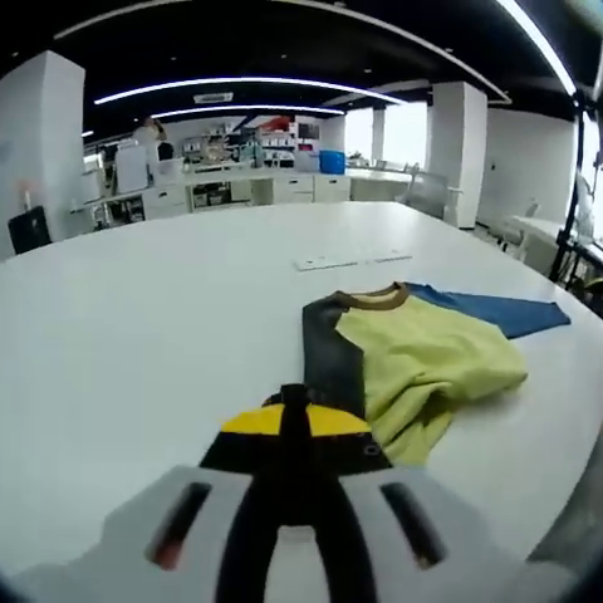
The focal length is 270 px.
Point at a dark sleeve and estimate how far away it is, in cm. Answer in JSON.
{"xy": [333, 358], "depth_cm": 28.7}
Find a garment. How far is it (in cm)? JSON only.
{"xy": [391, 358], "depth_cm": 28.2}
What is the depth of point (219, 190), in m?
4.525
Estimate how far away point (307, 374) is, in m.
0.283
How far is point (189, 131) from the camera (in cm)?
518.5
